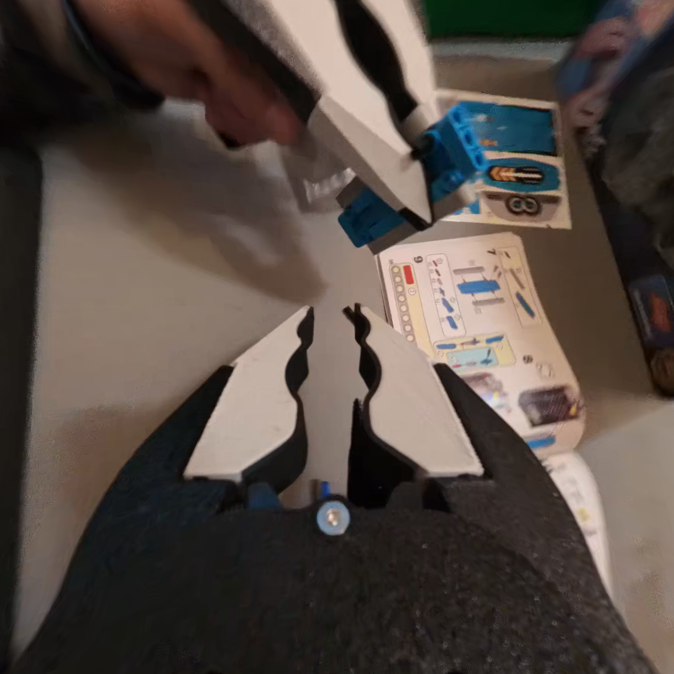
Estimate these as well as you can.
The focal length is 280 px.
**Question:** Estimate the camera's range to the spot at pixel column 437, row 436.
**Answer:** Roughly 7.1 cm.

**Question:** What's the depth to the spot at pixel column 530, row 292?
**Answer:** Around 23.6 cm.

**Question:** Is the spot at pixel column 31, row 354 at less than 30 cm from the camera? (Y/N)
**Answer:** Y.

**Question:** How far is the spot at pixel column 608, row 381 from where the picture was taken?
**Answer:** I'd estimate 23.6 cm.

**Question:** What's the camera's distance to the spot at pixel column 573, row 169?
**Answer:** 26.4 cm.

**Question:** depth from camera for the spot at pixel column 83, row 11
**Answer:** Estimated at 13.5 cm.

